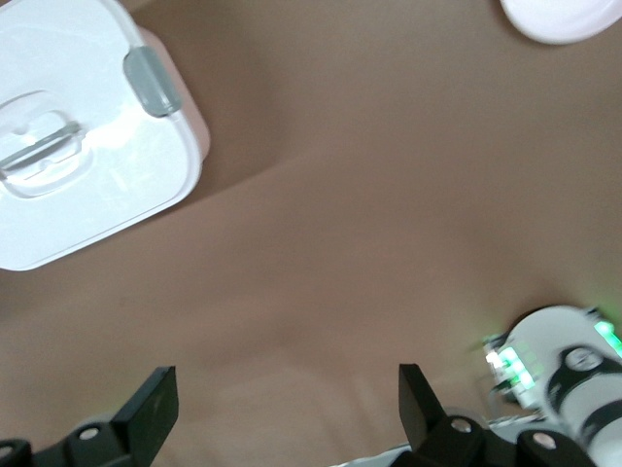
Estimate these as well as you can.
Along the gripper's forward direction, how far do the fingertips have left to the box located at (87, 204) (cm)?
29.0 cm
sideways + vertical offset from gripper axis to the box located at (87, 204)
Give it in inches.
left 10.0 in, then up 2.5 in
